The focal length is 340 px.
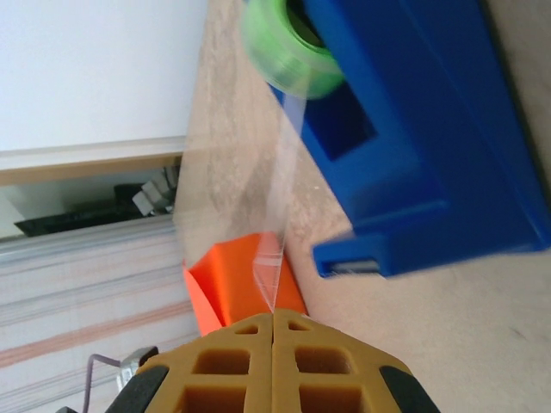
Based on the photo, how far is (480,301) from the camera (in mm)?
144

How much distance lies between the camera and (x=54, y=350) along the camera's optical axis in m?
0.79

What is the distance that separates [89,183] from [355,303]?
349.5 cm

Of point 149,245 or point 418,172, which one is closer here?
point 418,172

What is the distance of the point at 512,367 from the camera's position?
0.446 feet

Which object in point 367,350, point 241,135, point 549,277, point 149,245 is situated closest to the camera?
point 367,350

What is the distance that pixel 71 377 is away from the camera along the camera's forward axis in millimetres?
778

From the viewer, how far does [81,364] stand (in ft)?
2.60

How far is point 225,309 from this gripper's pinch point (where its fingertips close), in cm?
18.7

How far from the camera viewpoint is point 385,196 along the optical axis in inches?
4.66

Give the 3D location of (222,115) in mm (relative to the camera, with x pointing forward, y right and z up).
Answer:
(415, -62, 109)

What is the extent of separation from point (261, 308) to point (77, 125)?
0.50 meters

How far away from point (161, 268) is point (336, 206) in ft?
2.67

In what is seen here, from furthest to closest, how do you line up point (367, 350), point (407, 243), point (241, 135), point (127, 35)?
point (127, 35) → point (241, 135) → point (407, 243) → point (367, 350)

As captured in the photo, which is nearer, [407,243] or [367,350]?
[367,350]

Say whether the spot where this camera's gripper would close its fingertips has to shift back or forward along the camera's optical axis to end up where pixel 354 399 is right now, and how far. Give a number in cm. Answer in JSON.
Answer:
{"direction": "back", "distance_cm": 3.4}

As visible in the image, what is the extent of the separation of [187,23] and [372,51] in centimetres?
45.4

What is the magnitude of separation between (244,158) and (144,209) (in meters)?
2.84

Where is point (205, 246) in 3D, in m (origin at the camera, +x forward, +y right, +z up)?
(0.630, -0.126, -0.078)

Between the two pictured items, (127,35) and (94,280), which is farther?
(94,280)

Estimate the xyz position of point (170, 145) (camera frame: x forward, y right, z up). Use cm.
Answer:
(72.8, -22.2, 12.6)

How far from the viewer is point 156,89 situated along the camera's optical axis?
0.56 metres

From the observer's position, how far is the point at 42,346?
0.78m

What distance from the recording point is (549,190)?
113 mm

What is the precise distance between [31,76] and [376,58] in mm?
535

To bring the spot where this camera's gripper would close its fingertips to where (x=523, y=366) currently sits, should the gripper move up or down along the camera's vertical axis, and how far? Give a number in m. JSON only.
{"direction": "down", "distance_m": 0.030}

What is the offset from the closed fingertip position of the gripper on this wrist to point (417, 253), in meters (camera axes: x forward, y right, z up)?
(0.002, 0.040, 0.020)
